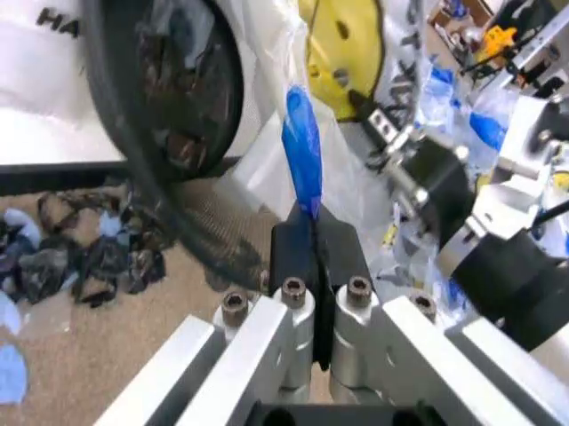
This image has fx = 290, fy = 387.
How far is point (x=207, y=282) from where the picture was taken?
58.6 cm.
Estimate how far from the lens point (x=97, y=176) is.
52.3 cm.
What is the range offset of point (x=455, y=19) behind point (x=48, y=146)?
283.5 cm.
Which lies at a shorter distance from the camera: point (x=138, y=280) or point (x=36, y=406)?
Point (x=36, y=406).
distance from camera to point (x=92, y=379)?
42.5 cm.
Give the 3D distance separating point (x=97, y=176) and point (x=138, y=280).
16.3 cm.
Estimate the real-world distance between point (x=36, y=406) and point (x=207, y=282).
28.4 cm.
